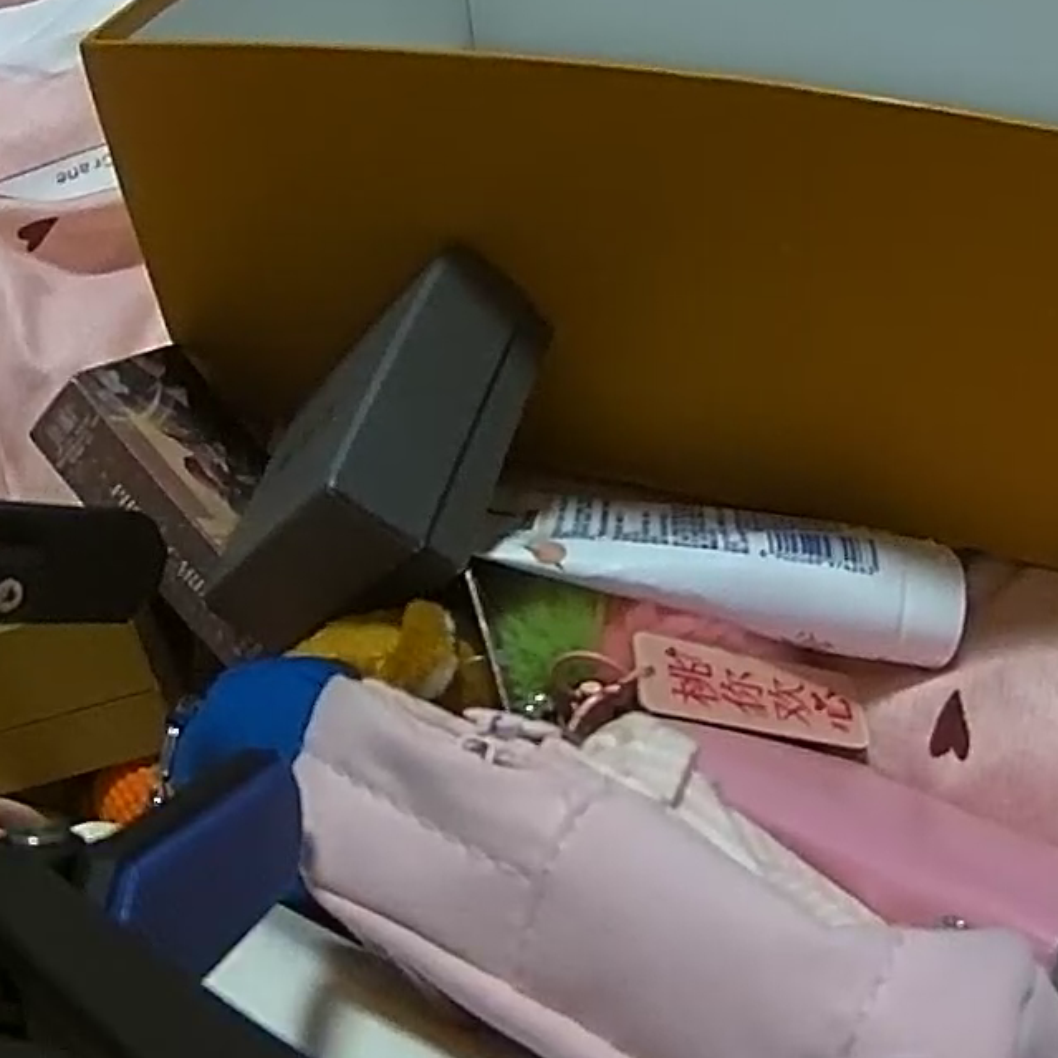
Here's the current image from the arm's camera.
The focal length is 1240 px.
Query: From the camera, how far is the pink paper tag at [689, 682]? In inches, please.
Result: 10.2 inches.
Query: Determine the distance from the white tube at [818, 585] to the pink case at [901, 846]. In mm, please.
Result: It comes to 61 millimeters.
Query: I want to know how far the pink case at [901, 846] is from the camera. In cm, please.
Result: Depth: 25.1 centimeters.
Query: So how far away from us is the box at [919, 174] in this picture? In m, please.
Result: Close to 0.231 meters.
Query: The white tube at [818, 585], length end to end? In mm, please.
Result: Looks like 104 millimeters.
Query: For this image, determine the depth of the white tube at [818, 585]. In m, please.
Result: The camera is 0.273 meters from the white tube at [818, 585].
